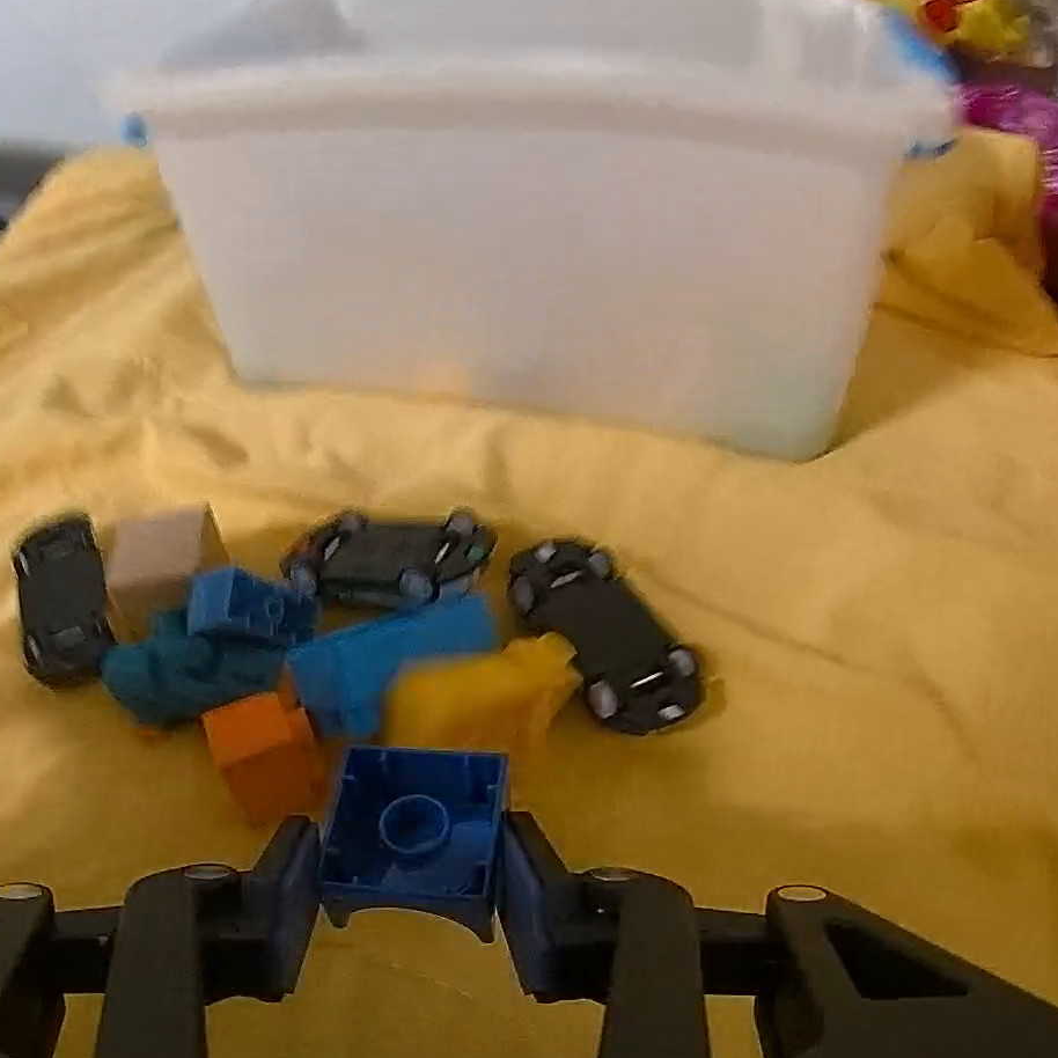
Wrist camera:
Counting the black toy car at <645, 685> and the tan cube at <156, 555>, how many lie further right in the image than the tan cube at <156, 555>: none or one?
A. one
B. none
A
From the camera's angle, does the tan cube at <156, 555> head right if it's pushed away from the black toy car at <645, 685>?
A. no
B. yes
A
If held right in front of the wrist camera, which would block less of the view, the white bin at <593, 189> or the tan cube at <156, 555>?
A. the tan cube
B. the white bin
A
